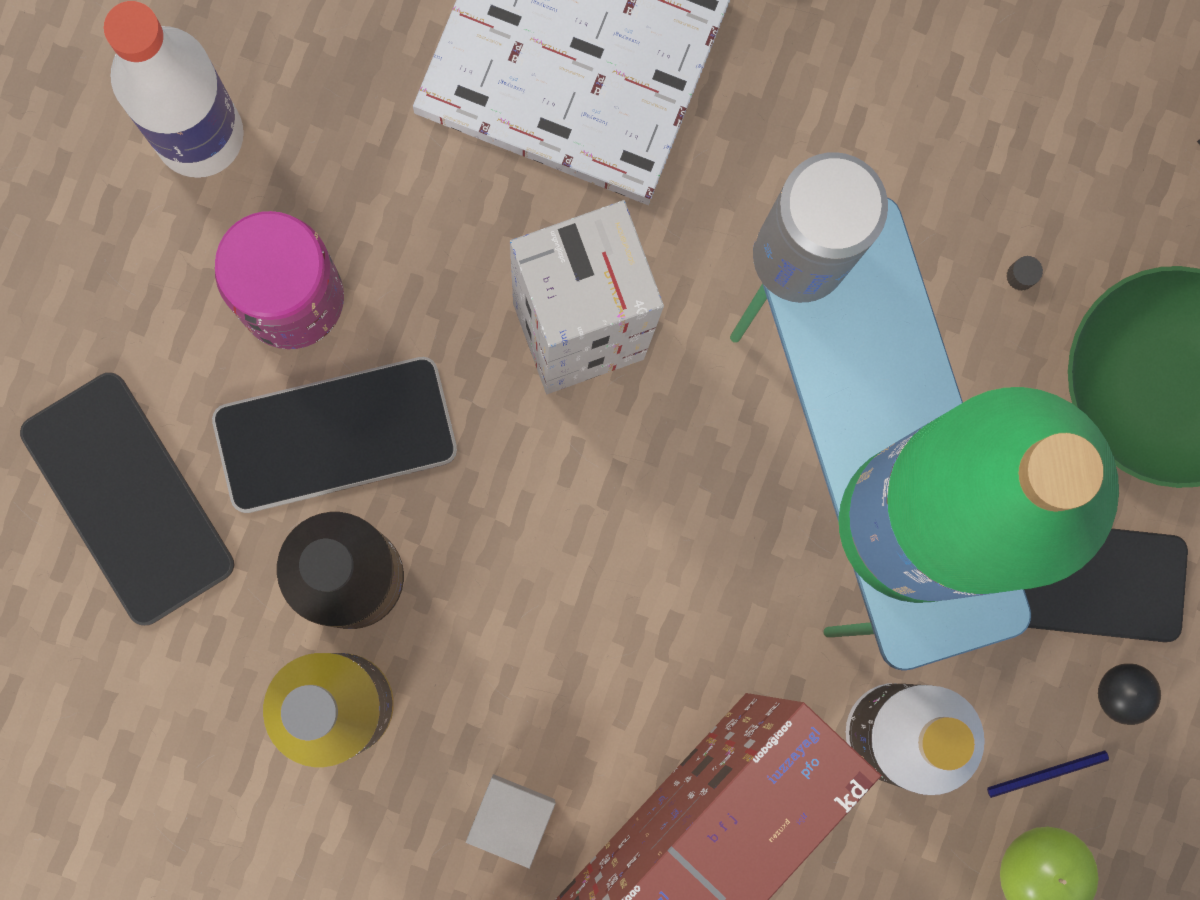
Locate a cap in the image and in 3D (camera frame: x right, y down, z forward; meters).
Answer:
(1024, 273), at (0.281, -0.117, 1.355)

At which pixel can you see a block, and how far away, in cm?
(511, 821), 128.5 cm

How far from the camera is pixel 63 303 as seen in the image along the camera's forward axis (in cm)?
135.2

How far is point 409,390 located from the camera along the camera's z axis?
1.345m

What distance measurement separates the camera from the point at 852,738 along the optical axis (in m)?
1.312

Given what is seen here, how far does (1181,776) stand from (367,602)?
550 millimetres

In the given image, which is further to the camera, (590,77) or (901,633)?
(590,77)

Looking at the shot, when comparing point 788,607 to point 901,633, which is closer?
point 901,633

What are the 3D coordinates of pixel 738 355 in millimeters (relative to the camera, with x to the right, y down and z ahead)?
(92, -63, 1363)

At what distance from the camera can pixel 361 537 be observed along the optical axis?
3.967 ft

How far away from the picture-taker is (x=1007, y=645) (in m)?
1.350

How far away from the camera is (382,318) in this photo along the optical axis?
1.358 m

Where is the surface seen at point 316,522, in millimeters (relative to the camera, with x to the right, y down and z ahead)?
(-168, 43, 1216)

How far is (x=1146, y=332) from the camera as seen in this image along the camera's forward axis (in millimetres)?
1370

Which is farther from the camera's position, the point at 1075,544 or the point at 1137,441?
the point at 1137,441

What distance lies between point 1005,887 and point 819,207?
51.8 centimetres

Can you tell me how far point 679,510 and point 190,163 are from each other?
1.278 ft

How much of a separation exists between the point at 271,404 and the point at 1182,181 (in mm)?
628

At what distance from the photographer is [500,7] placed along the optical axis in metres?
1.361
